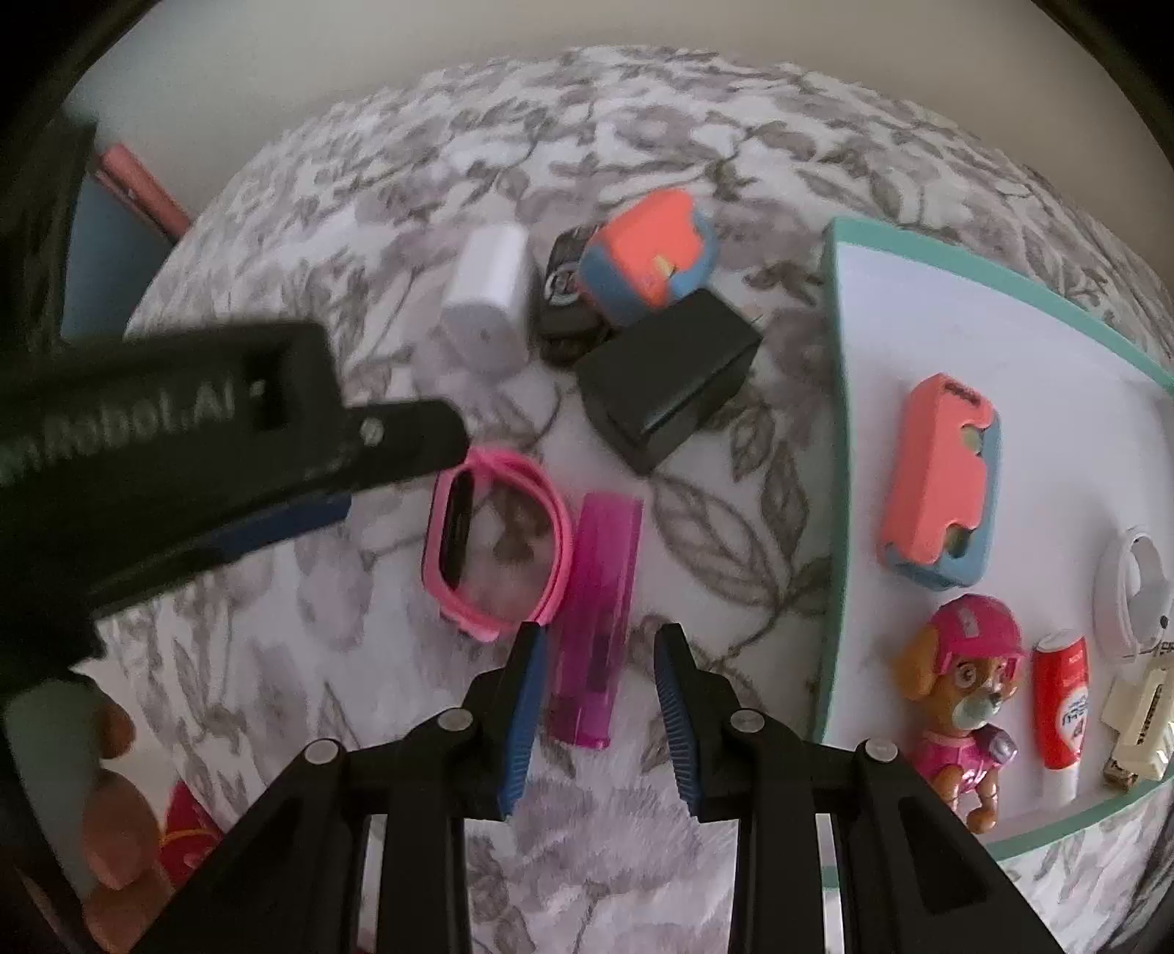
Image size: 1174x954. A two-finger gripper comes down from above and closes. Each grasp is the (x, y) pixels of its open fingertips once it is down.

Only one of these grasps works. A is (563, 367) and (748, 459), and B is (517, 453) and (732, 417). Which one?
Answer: A

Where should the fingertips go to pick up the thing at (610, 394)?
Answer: [[565, 454], [766, 341]]

